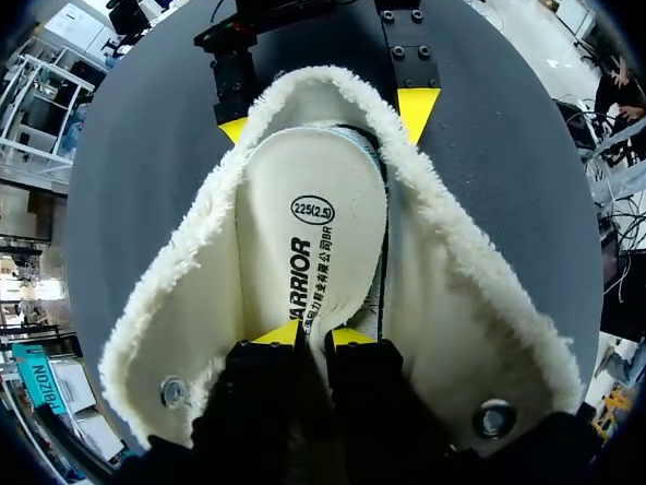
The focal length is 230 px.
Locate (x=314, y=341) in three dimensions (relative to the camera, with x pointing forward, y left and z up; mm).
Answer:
(90, 3, -41)

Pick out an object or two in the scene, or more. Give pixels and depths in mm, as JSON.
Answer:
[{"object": "insole", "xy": [311, 237], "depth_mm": 84}, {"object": "oval stamp", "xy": [311, 209], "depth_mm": 81}]

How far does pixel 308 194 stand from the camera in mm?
80

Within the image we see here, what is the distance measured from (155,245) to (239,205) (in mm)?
117

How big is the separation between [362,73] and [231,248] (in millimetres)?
131

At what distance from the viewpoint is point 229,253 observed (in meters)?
0.08

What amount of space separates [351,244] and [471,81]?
14.4cm

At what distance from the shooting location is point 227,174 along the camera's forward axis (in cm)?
8.0

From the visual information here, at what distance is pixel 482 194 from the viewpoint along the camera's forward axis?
0.336ft

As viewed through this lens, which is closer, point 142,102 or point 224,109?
point 224,109

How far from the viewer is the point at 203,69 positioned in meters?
0.15

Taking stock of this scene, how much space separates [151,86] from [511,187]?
0.36m

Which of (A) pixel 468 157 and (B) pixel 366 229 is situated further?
(A) pixel 468 157

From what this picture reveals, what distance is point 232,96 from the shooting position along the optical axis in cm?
9.5

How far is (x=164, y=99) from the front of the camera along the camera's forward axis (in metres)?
0.16

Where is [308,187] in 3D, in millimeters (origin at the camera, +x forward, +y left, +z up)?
(79, 5, 19)

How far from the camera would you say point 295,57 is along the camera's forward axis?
129mm

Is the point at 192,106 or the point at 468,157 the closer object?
the point at 468,157
